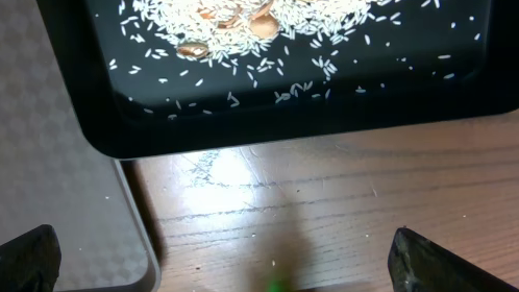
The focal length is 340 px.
Along its own axes, the gripper should go toward the black tray near (501, 65) by 17.1 centimeters to the right and 2.4 centimeters up.
Along the gripper's pointing direction, the black tray near (501, 65) lies ahead of the fingertips by 13.2 centimeters.
